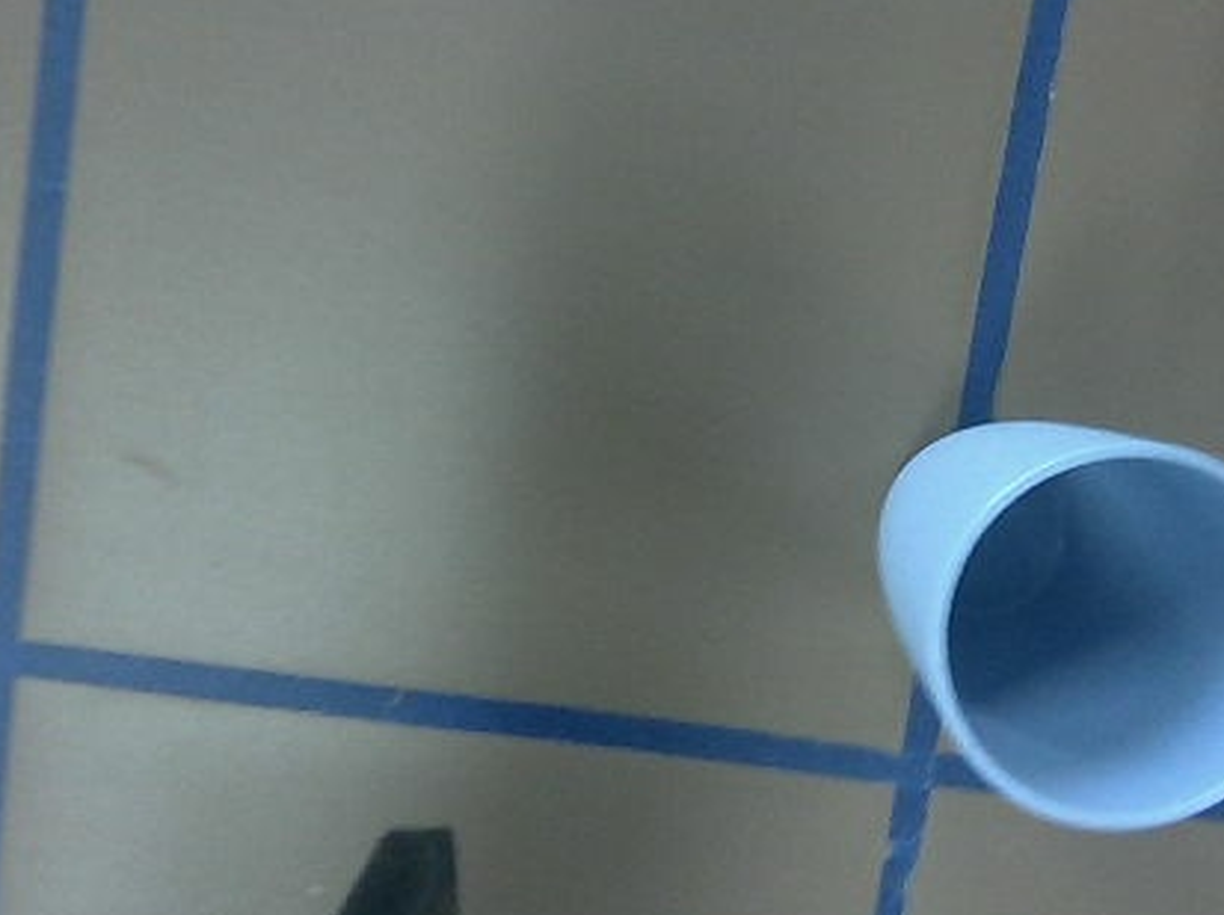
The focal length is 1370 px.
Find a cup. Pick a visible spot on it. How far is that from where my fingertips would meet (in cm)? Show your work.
Where the fingertips would meet: pixel (864, 865), depth ≈ 16.0 cm
Cup: pixel (1101, 596), depth ≈ 34.5 cm
Ahead = object depth − fingertip depth = 34.5 − 16.0 = 18.5 cm
Right of the fingertips ≈ 7.4 cm
Down from the fingertips ≈ -0.1 cm
Distance = √(ahead² + right² + down²) = √(18.5² + 7.4² + (-0.1)²) = 19.9 cm
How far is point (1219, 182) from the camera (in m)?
0.364
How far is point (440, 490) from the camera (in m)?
0.354
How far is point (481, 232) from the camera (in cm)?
34.9
